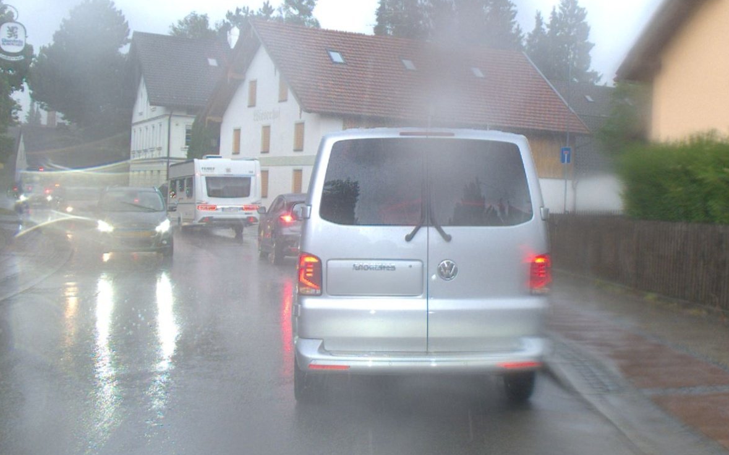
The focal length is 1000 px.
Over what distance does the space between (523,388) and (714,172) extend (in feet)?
22.8

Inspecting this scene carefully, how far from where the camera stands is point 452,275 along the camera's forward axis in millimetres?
6561

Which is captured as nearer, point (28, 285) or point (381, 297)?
point (381, 297)

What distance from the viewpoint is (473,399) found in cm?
655

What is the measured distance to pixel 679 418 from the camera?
652 cm

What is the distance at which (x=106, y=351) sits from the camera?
9699mm

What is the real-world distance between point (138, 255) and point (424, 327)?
18258 mm

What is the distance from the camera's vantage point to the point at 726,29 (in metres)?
18.5

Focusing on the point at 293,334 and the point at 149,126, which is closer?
the point at 293,334

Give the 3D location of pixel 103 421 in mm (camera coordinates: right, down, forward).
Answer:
(-1788, 1270, 7044)

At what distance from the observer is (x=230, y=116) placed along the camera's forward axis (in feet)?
176

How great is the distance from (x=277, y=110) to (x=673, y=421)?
42.8 meters

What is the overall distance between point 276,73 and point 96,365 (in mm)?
40236

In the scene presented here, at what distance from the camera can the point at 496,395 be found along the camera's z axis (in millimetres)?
6534

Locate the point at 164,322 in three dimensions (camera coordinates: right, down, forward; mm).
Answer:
(-2354, 1067, 11988)

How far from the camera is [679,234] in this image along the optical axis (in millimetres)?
13507

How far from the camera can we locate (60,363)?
367 inches

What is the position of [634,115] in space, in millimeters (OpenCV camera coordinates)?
(10941, -4311, 39730)

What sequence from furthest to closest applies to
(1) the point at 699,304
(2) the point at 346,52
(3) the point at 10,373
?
(2) the point at 346,52, (1) the point at 699,304, (3) the point at 10,373

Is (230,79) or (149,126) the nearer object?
(230,79)

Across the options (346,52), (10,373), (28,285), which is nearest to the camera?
(10,373)

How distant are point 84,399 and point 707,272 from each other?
819 cm

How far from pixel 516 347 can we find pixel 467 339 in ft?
1.08
